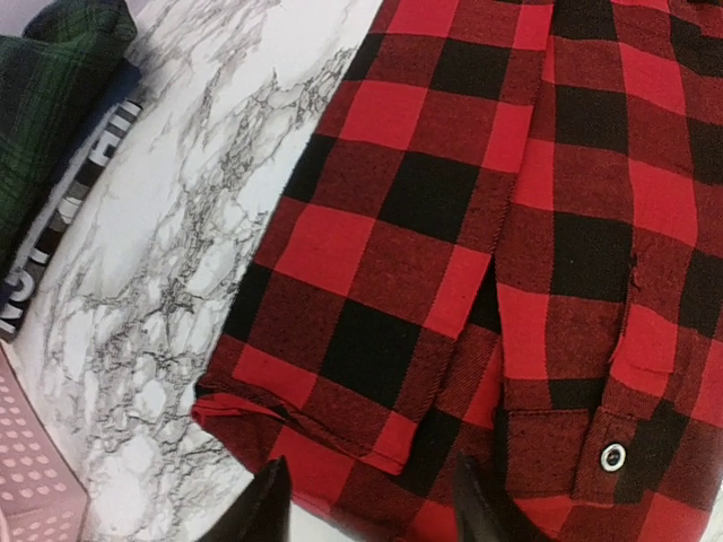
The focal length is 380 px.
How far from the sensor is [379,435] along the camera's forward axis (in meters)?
0.15

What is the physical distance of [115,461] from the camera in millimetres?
203

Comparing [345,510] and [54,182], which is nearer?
[345,510]

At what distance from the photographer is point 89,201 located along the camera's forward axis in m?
0.26

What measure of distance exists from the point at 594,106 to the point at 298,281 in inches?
6.80

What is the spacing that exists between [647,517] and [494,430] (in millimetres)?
90

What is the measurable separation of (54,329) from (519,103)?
0.37 m

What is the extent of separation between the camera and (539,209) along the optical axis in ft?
0.51

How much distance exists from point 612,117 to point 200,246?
23.8 centimetres

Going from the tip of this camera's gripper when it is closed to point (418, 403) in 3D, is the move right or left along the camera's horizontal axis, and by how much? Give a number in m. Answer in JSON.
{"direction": "right", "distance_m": 0.020}

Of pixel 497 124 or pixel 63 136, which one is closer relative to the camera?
pixel 497 124

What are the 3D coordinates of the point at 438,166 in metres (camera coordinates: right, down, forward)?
(0.033, -0.053, 0.173)

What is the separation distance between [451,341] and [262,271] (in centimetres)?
9.8

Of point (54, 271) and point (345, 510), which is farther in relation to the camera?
point (54, 271)

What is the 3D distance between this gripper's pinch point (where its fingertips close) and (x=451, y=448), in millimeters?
68

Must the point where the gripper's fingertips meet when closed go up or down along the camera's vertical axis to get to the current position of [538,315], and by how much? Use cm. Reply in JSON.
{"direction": "up", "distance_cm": 3.8}

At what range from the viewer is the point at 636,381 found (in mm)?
125

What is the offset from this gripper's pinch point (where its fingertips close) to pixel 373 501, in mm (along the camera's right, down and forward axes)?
(1, 48, 60)

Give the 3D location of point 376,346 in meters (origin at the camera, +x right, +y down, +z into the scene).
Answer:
(0.004, 0.030, 0.167)

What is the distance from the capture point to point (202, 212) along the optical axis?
21.7cm

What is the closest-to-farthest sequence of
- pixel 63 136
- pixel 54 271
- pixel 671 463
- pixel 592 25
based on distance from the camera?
pixel 671 463, pixel 592 25, pixel 63 136, pixel 54 271

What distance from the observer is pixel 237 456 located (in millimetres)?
170

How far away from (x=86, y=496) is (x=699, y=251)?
1.377ft

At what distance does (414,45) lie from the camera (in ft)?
0.62

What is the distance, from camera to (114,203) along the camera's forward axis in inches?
9.62

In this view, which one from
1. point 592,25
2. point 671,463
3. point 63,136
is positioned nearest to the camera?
point 671,463

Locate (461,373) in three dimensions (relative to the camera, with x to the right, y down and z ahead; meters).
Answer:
(0.039, 0.040, 0.155)
